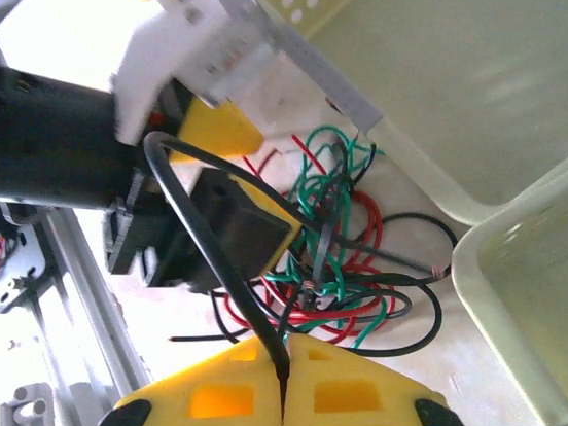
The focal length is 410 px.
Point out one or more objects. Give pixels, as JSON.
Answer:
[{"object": "black cable", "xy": [188, 220]}]

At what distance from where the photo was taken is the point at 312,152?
27.5 centimetres

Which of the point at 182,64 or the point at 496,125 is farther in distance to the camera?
the point at 496,125

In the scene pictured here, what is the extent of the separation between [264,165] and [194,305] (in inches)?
4.27

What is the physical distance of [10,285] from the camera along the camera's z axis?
34.2 centimetres

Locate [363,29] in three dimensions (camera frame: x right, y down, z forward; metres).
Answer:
(0.056, -0.129, 0.281)

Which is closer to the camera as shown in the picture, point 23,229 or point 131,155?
point 131,155

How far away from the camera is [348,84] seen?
0.183m

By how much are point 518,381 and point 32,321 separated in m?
0.354

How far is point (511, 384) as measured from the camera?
201mm

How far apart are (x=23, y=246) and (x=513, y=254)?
1.245 ft

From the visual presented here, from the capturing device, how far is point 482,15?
0.250 metres

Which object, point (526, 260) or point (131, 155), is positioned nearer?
point (131, 155)

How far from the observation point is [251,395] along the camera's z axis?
68mm

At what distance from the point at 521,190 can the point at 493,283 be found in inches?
2.06

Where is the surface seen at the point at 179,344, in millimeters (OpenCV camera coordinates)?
(-71, 90, 276)

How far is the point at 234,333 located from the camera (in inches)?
10.27

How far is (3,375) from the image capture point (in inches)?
13.01
